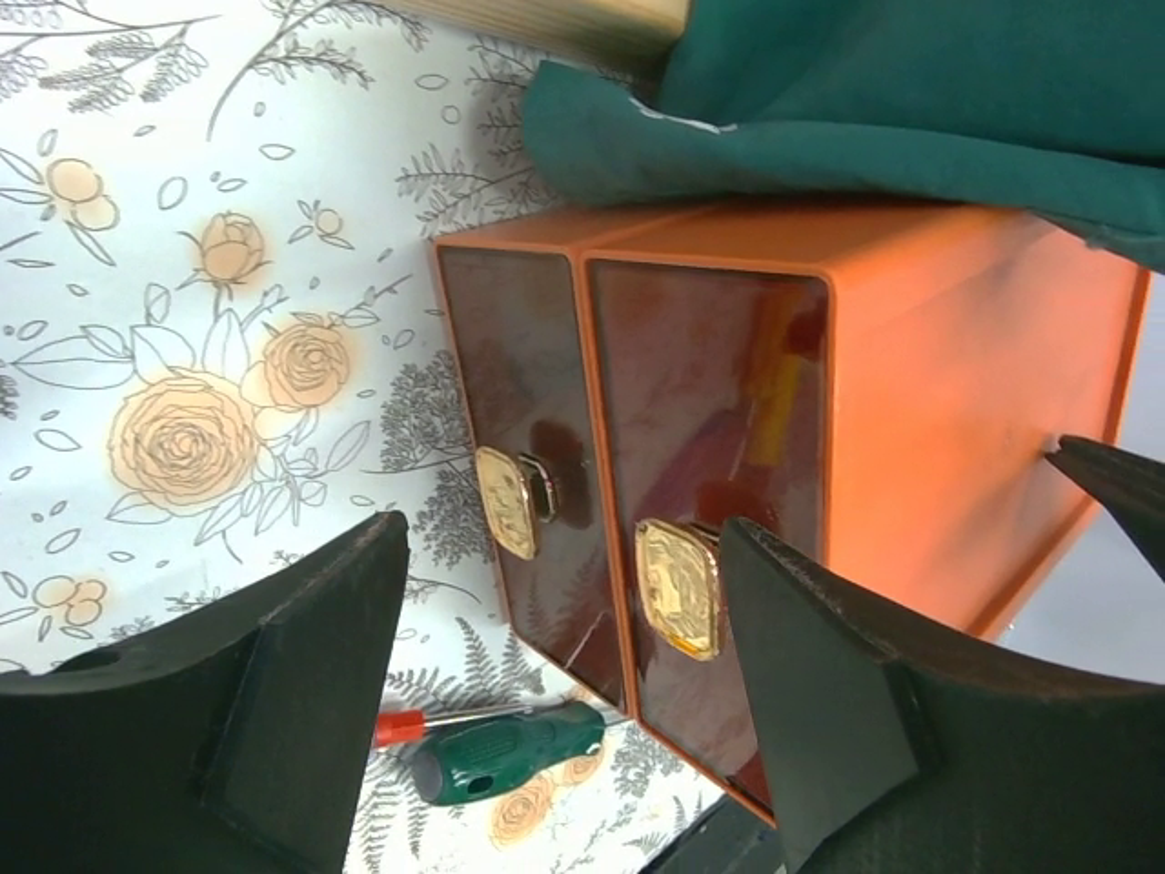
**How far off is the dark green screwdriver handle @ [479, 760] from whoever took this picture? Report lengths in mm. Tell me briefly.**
The dark green screwdriver handle @ [479, 760] appears at a camera distance of 273 mm.

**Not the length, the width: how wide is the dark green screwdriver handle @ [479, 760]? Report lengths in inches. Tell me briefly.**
The dark green screwdriver handle @ [479, 760] is roughly 1.1 in across.

